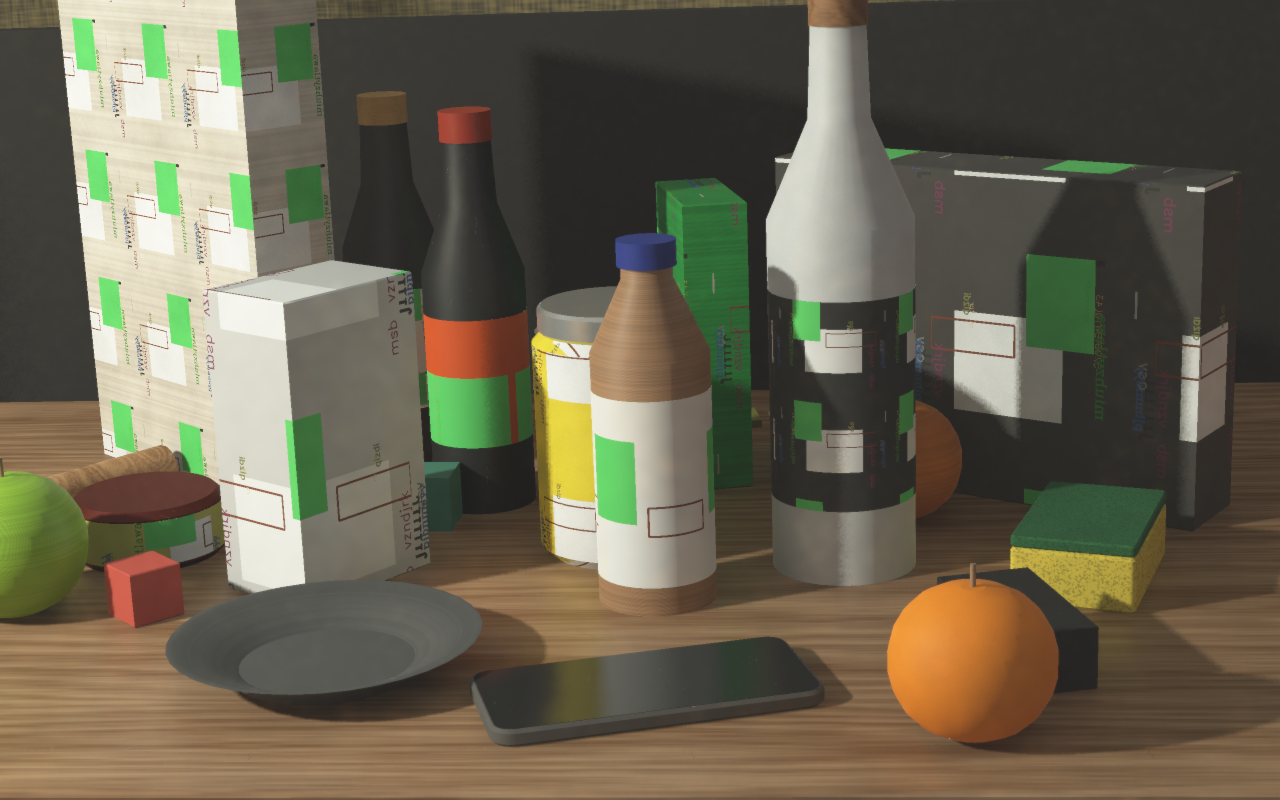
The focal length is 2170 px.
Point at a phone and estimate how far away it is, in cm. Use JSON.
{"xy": [642, 691], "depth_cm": 97.4}
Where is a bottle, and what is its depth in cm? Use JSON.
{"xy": [477, 327], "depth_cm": 123.1}
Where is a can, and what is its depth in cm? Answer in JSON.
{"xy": [153, 517], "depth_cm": 117.0}
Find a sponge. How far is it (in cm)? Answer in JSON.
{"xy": [1093, 543], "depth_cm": 106.4}
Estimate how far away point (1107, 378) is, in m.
1.193
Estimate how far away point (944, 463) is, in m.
1.192
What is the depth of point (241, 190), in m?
1.227
